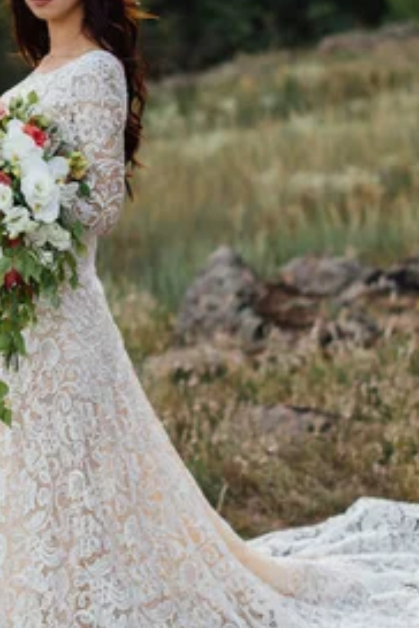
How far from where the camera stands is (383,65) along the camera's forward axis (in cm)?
2068

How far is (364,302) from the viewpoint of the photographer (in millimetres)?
8204

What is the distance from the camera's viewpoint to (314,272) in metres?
8.60

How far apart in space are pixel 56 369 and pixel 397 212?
6.69 metres

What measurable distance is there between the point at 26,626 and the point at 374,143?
363 inches

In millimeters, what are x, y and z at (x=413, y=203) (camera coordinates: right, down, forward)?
(1565, -854, 10462)

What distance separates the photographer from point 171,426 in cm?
644

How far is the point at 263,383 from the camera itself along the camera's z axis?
7.05m

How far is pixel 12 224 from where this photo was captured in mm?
3558

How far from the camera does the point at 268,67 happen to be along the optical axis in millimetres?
22813

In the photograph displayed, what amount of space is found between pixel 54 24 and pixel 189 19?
30085 millimetres

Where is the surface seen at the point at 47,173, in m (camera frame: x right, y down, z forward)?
(-0.43, -0.38, 3.57)

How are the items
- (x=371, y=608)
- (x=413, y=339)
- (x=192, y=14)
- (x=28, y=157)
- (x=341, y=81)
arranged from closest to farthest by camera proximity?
1. (x=28, y=157)
2. (x=371, y=608)
3. (x=413, y=339)
4. (x=341, y=81)
5. (x=192, y=14)

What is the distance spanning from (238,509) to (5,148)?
2686 mm

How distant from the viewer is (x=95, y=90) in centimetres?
382

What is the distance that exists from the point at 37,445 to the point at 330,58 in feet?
65.6

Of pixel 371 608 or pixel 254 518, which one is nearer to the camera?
pixel 371 608

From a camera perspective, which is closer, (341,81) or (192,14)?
(341,81)

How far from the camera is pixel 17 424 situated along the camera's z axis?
3883 millimetres

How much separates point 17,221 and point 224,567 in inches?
52.4

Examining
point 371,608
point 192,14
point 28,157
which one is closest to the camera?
point 28,157

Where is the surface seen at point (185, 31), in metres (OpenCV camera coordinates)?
(-0.59, -7.00, 32.99)

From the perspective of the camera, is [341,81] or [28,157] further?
[341,81]
